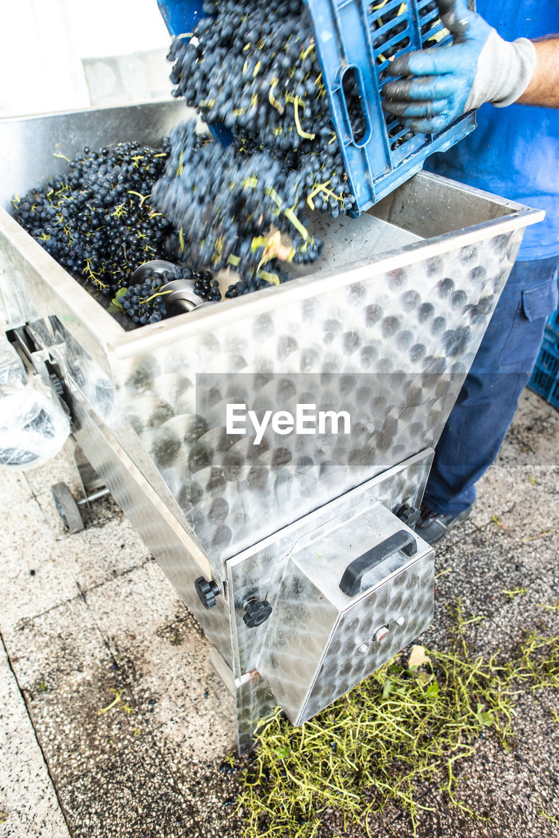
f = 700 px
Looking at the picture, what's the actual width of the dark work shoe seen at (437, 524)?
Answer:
Maybe 9.0 cm.
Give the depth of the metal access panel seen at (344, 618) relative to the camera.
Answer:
Looks like 94.4 cm.
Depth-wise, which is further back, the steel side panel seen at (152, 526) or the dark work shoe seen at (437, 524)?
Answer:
The dark work shoe, by depth.
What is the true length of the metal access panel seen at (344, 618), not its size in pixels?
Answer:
Probably 31.5 cm.
